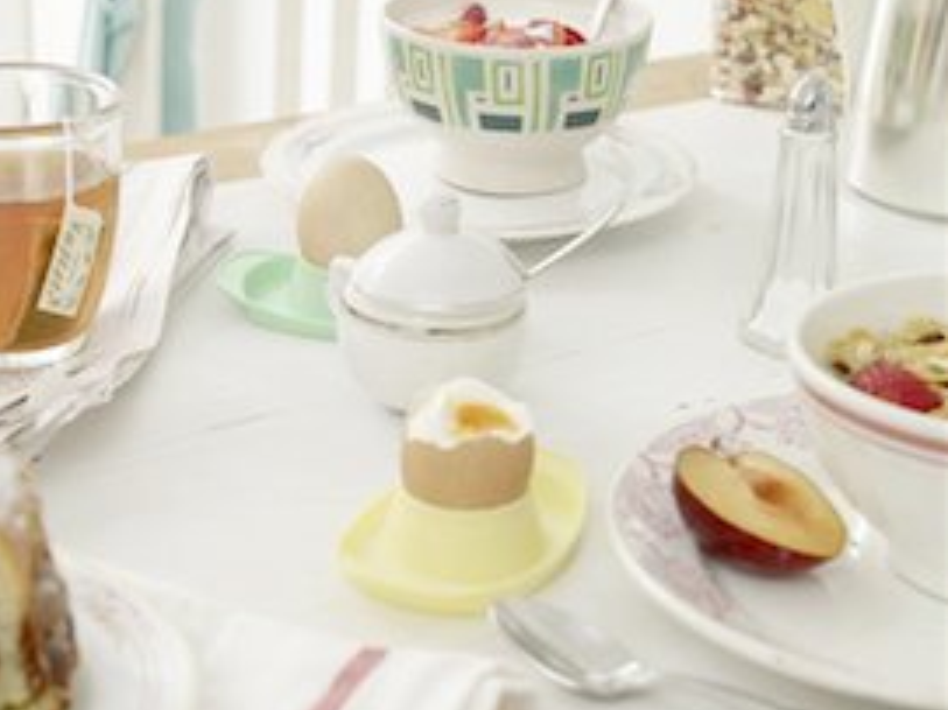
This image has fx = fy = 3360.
Tell me how far into the scene the white plate at [491, 215] sits, measured from the camera. Measure in m. Reply in plain English.

The white plate at [491, 215] has a depth from the camera of 1.69 metres.

Is it the case that pixel [785, 592] is closer to the camera than pixel [911, 22]? (Y/N)

Y

Judging from the image, how far is the white plate at [491, 215] from the patterned bowl at [512, 85], in m? Reply in plain English.

The 3D distance between the white plate at [491, 215] and the patterned bowl at [512, 85] comes to 0.07 metres.

Along the viewing direction, how far away is the patterned bowl at [512, 85], in m? Reply in plain English.

In this image, the depth of the patterned bowl at [512, 85] is roughly 1.67 metres.

camera to pixel [292, 274] distance pls
Measure in m. Reply in plain English.

Pixel [292, 274] has a depth from the camera of 1.62 metres.

At what distance from the camera does pixel [914, 494] appear, in m? Reply in plain English.

Relative to the camera, pixel [914, 494] sits at a depth of 1.31 metres.

